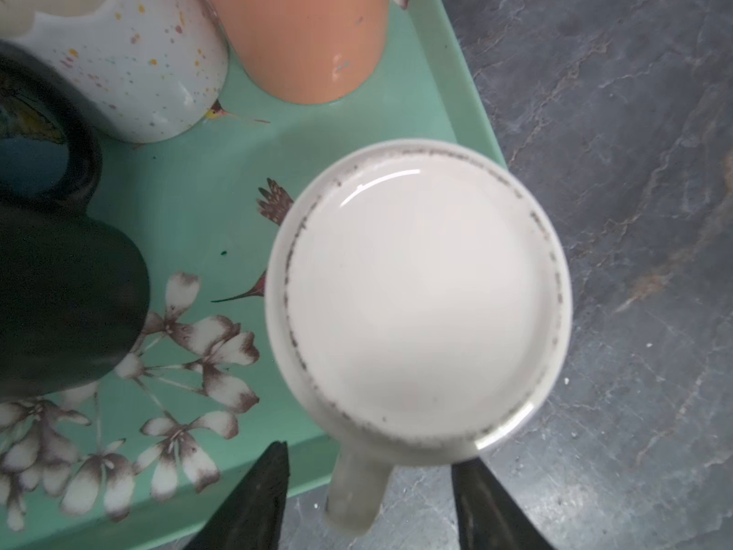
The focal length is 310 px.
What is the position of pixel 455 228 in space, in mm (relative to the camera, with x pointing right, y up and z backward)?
(23, 11, -80)

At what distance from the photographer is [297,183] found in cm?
16.7

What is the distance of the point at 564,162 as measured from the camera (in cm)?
17.1

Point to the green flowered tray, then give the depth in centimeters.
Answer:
(200, 199), 16.7 centimeters

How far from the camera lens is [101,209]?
16.8 centimetres

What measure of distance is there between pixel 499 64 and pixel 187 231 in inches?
7.78

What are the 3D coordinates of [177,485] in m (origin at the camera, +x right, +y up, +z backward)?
(-0.091, -0.095, -0.148)

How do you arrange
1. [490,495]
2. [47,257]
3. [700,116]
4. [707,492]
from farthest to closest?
[700,116] → [707,492] → [47,257] → [490,495]

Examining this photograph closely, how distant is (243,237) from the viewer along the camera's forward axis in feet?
0.54

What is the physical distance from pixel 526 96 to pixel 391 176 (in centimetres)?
14.8

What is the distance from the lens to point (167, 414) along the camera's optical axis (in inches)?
5.98

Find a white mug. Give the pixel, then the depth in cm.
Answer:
[418,305], 7.8 cm

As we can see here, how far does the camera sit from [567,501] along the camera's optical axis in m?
0.15

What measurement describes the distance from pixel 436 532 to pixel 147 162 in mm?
233

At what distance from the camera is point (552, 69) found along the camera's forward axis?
179 millimetres

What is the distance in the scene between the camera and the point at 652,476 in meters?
0.15

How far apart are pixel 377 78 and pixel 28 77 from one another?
150 millimetres

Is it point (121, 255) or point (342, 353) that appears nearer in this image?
point (342, 353)
